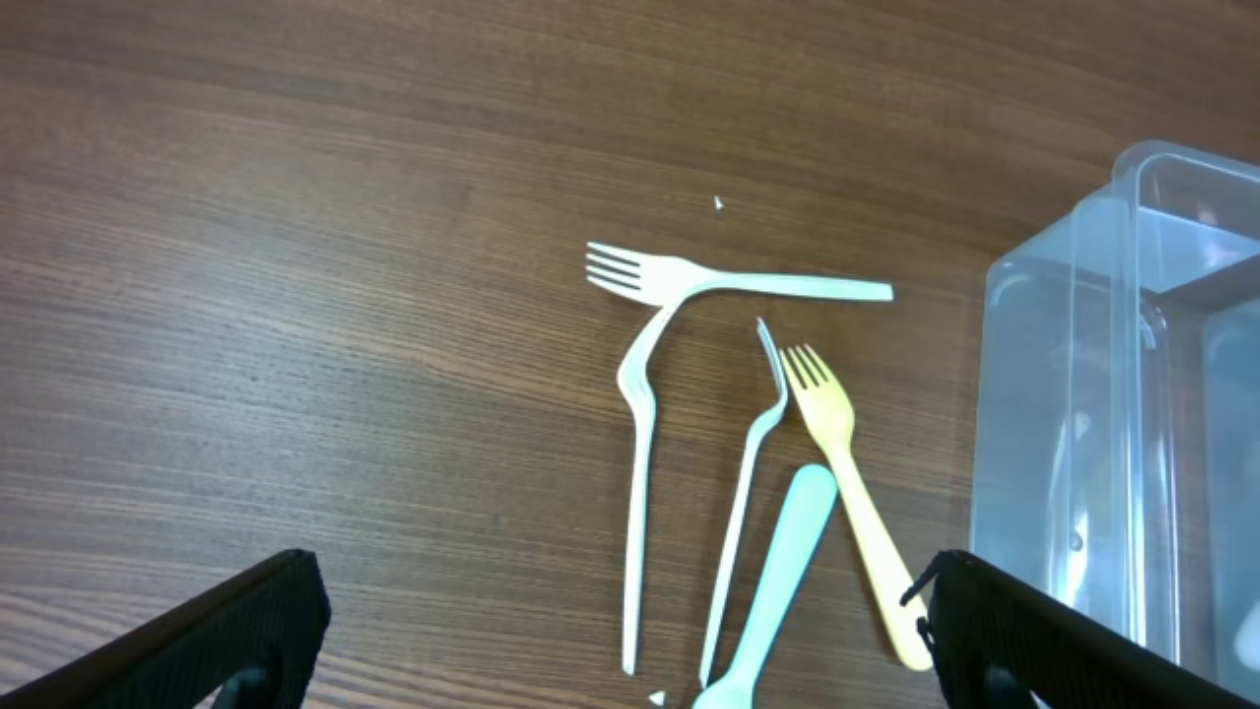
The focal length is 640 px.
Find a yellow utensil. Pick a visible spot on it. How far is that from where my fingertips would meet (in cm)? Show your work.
Where the fingertips would meet: at (625, 582), depth: about 9.5 cm
Yellow utensil: at (823, 404), depth: about 31.5 cm
Forward = object depth - fingertip depth = 31.5 - 9.5 = 22.0 cm
Right of the fingertips: about 9.5 cm
Down from the fingertips: about -1.0 cm
Total distance = sqrt(forward^2 + right^2 + down^2) = sqrt(22.0^2 + 9.5^2 + (-1.0)^2) = 24.0 cm
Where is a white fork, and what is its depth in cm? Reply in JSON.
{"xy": [654, 278], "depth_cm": 32.5}
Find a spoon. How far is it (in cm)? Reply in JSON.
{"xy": [812, 493], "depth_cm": 30.5}
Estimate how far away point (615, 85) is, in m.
0.355
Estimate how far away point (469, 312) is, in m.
0.309
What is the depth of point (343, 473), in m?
0.281
